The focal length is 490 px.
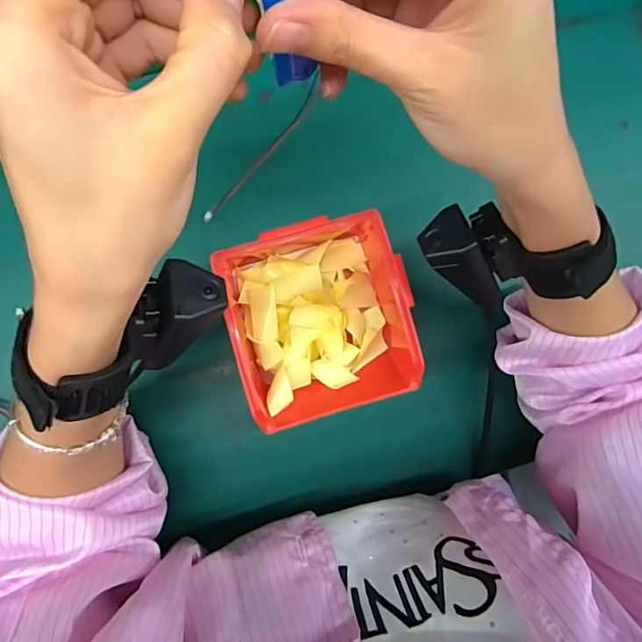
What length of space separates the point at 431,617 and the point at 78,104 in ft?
0.903

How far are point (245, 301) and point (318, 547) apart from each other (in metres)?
0.181

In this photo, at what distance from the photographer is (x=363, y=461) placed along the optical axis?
41.6cm

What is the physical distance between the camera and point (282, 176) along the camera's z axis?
39.2cm

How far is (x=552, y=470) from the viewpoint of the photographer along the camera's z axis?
1.054ft

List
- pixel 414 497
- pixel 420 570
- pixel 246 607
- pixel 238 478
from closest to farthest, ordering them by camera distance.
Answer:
pixel 246 607
pixel 420 570
pixel 414 497
pixel 238 478

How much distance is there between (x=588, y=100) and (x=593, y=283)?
0.259m

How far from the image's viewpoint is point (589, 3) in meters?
0.415

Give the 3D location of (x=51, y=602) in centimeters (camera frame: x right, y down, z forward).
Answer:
(-13.6, 14.2, 24.6)

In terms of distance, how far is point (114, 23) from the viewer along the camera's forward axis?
16.5 centimetres

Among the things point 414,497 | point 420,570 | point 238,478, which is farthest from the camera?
point 238,478

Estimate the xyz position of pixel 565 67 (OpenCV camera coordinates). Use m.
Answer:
(0.210, -0.217, 0.418)

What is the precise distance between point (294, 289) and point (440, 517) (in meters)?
0.189

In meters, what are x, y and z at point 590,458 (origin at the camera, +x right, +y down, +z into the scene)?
(0.157, 0.080, 0.283)

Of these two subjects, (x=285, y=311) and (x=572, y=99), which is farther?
(x=572, y=99)

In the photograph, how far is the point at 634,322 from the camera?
11.31 inches

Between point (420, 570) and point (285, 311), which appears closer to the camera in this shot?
point (420, 570)

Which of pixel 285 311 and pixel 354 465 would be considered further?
pixel 354 465

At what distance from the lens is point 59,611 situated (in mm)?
239

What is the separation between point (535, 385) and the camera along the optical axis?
1.112 feet

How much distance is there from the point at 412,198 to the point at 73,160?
1.012ft

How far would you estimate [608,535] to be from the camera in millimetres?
256

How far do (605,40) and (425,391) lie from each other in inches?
13.21
